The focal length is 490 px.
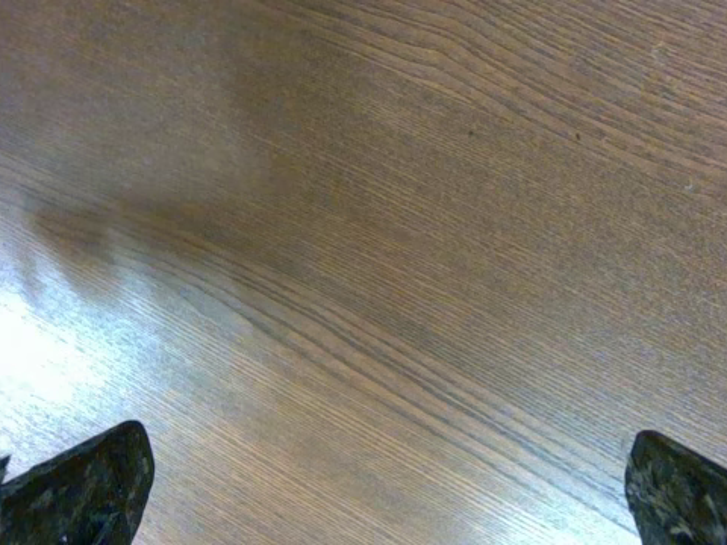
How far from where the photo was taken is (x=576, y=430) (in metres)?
0.247

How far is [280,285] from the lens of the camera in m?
0.285

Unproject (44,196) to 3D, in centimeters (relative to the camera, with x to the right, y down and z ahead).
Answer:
(-20.2, -4.9, 32.3)

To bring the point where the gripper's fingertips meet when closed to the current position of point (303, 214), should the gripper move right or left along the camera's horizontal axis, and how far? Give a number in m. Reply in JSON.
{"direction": "left", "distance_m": 0.039}

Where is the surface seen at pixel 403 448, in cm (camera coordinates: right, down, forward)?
(2.3, 9.8, 27.3)

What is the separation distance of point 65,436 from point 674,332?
372 mm

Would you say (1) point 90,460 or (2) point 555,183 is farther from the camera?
(2) point 555,183

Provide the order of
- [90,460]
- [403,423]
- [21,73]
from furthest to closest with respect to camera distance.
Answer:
[21,73], [403,423], [90,460]

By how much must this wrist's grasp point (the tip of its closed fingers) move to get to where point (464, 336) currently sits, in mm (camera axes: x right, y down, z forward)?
(48, 0, 164)

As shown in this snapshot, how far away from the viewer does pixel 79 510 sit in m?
0.077

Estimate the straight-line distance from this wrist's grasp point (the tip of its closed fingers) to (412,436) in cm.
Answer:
18.7

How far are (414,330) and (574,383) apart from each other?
8.7 cm

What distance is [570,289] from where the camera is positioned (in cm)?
24.3

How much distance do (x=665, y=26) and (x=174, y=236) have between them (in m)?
0.283

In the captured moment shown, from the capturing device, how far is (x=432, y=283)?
0.858 ft

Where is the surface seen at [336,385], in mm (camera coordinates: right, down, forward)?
(-14, 64, 281)

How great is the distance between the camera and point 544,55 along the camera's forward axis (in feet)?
0.780

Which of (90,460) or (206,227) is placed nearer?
(90,460)

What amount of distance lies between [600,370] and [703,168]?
109 mm

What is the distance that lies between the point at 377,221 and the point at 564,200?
0.317 ft

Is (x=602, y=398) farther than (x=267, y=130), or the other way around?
(x=267, y=130)

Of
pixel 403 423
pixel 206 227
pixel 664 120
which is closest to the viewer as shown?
pixel 664 120

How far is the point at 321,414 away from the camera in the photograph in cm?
28.5

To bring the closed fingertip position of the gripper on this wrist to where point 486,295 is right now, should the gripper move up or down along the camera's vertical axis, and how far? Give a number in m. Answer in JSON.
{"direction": "up", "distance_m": 0.022}

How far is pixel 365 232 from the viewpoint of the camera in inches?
10.60

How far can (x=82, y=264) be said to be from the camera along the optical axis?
32.0 centimetres

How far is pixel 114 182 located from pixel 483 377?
24.8cm
